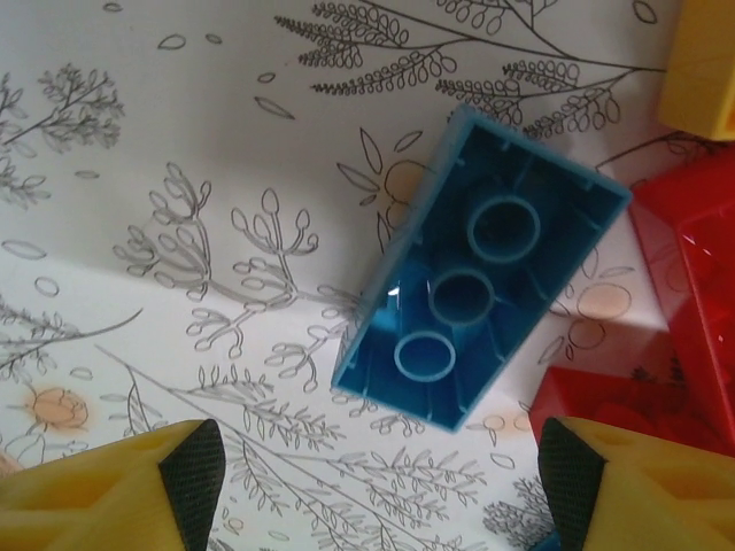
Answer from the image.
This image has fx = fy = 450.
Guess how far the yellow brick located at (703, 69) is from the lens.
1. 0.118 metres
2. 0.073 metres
2. 0.073 metres
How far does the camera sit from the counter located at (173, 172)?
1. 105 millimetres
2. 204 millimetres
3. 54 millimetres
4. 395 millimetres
1. 105 millimetres
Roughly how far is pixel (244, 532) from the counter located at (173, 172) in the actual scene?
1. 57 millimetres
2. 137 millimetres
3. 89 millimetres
2. 137 millimetres
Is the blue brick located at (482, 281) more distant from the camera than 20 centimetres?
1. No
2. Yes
1. No
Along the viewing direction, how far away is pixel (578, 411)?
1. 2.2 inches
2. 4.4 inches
2. 4.4 inches
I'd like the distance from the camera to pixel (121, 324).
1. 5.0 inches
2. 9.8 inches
1. 5.0 inches
